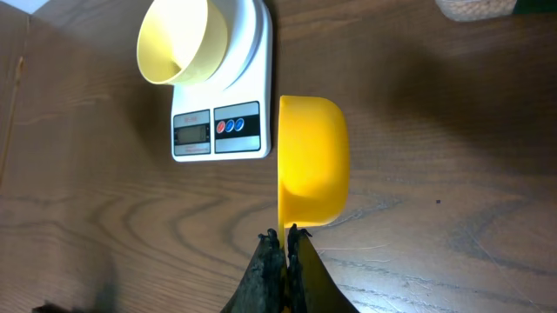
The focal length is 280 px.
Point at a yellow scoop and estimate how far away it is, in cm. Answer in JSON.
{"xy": [314, 144], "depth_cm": 10.1}
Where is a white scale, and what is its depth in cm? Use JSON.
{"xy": [221, 107], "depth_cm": 33.8}
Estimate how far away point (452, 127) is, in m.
0.23
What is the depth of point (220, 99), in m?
0.34
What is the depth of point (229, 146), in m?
0.33
